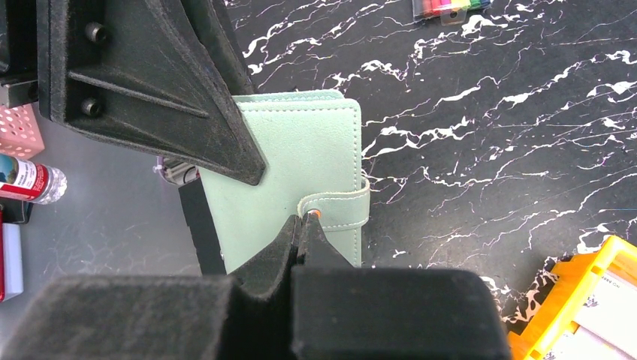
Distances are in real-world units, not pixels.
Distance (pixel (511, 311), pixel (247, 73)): 36.1 centimetres.
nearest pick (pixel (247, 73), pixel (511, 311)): Pixel (247, 73).
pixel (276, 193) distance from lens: 15.2 centimetres.
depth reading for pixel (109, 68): 12.3 centimetres.
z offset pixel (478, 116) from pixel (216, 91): 28.6 centimetres.
